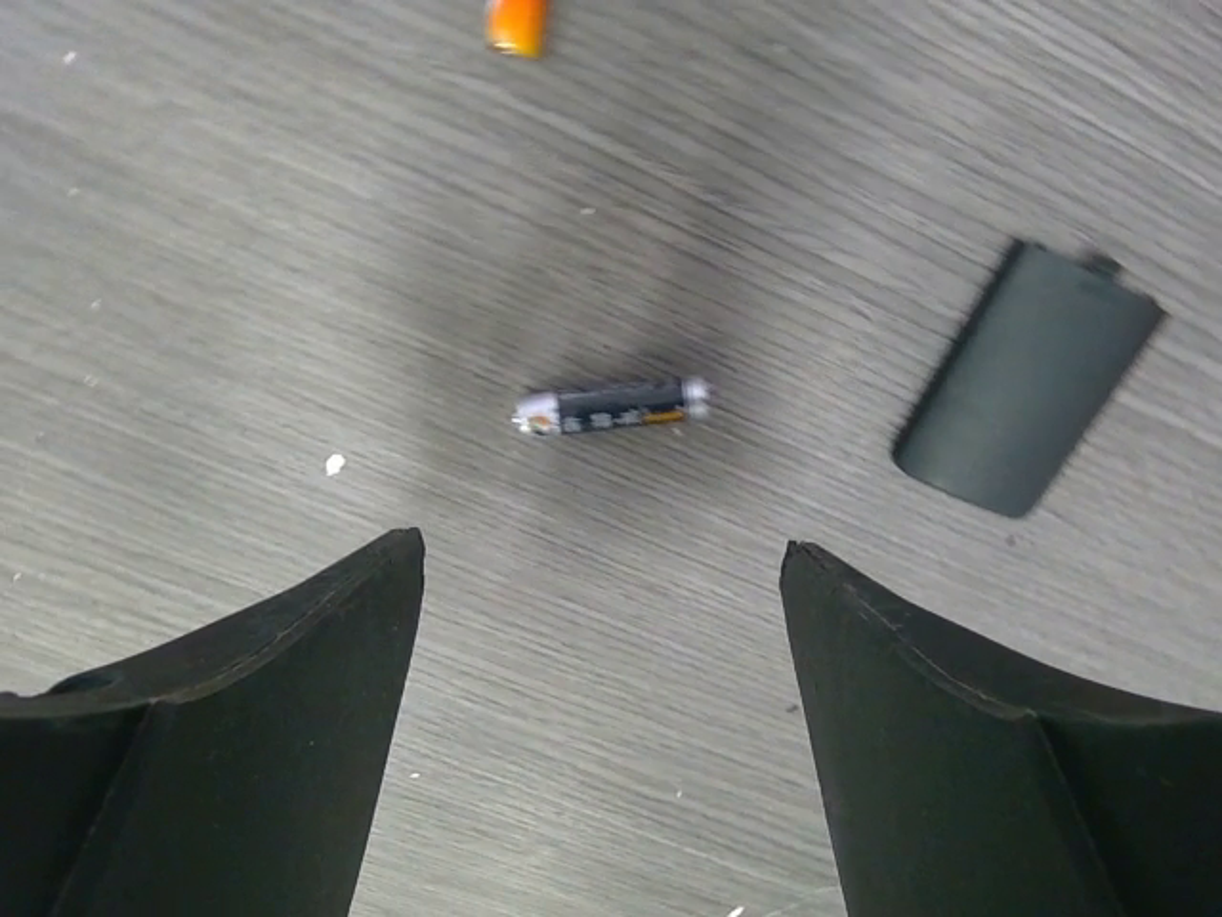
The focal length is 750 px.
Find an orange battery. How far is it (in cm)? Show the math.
Location: (516, 33)
Opposite edges: (485, 28), (545, 28)
Size in the image = 545 − 485 = 60 px
Physical size ≈ 1.1 cm
Depth = focal length × physical size / size in the image = 750 × 1.1 / 60 = 13.8 cm
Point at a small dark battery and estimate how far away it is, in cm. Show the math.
Location: (600, 409)
Opposite edges: (513, 417), (709, 397)
Size in the image = √((709 − 513)² + (417 − 397)²) = 197 px
Physical size ≈ 4.4 cm
Depth = focal length × physical size / size in the image = 750 × 4.4 / 197 = 16.8 cm
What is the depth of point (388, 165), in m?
0.154
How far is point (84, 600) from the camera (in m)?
0.193
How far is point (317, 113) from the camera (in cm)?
15.0
